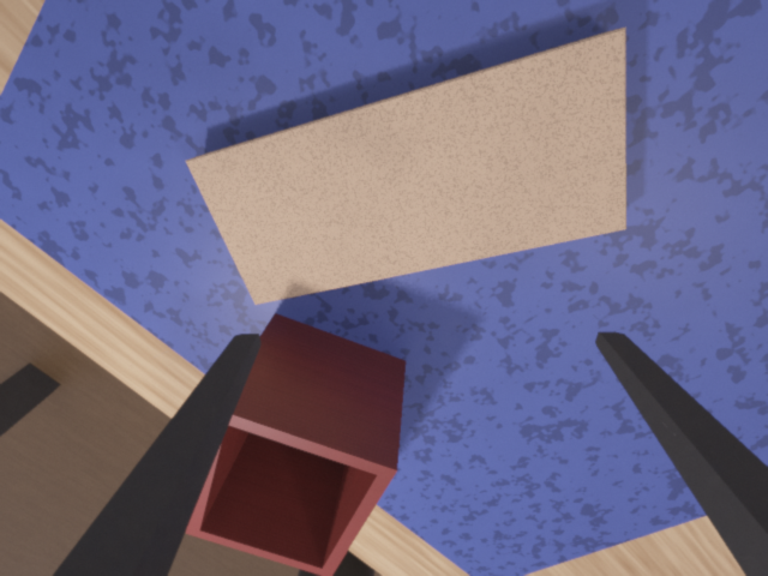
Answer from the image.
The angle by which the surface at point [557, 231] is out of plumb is 90 deg.
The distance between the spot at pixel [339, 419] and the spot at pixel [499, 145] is 6 inches.
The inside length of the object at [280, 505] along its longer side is 4 inches.
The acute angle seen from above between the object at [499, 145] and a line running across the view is 16 deg.
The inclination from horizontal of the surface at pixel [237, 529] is 90 deg.
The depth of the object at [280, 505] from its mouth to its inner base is 3 inches.
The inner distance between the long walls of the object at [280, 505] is 3 inches.
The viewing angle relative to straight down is 29 deg.
